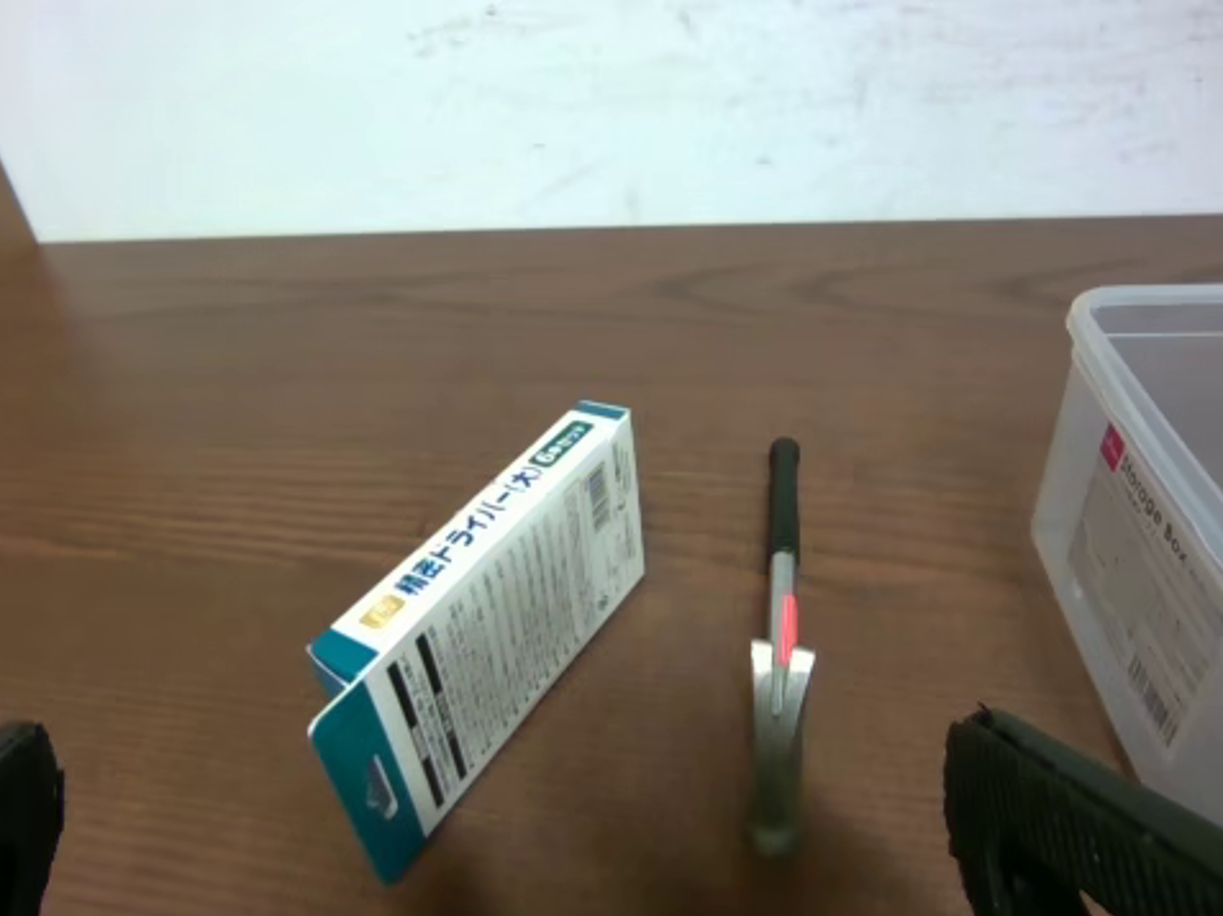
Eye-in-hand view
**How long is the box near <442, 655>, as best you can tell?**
14.6 centimetres

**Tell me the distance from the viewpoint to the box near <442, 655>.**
23.0 centimetres

